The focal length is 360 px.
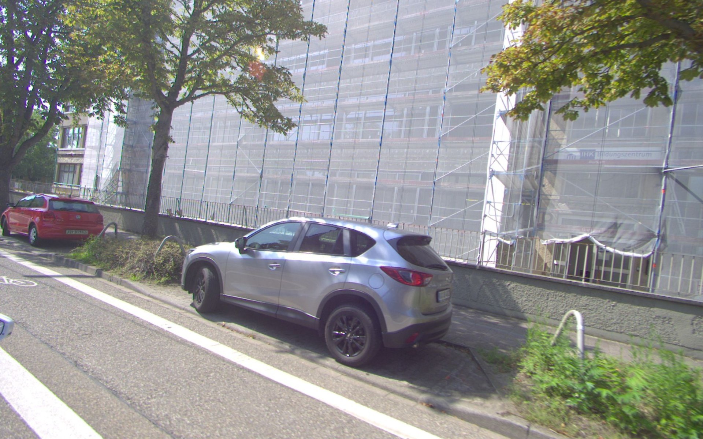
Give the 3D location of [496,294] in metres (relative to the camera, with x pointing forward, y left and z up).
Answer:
(7.91, -3.14, -1.38)

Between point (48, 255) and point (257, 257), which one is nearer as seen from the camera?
point (257, 257)

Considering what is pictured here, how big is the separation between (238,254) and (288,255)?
3.04ft

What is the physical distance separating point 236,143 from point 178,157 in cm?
635

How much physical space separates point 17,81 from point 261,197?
1199 centimetres

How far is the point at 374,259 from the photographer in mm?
4282

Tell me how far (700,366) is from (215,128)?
86.5ft

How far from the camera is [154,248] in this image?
7.62 meters

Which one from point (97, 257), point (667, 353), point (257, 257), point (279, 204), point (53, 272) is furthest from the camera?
point (279, 204)

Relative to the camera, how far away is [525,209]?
11.7m

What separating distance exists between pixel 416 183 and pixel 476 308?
32.1 feet

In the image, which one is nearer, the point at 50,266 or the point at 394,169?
the point at 50,266

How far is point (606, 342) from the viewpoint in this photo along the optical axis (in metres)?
6.64

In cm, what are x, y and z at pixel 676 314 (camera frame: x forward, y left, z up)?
(634, -569, -143)

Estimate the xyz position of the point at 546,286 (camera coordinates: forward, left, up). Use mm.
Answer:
(7423, -3977, -1134)

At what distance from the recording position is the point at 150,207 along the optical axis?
8525 mm

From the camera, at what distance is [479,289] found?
810 centimetres

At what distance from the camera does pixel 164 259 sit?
7.30m

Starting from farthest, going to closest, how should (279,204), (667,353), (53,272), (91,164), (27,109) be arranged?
1. (91,164)
2. (279,204)
3. (27,109)
4. (53,272)
5. (667,353)

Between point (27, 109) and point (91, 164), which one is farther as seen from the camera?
point (91, 164)

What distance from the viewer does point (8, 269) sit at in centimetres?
654

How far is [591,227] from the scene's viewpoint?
10875mm

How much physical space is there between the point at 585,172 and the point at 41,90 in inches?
716
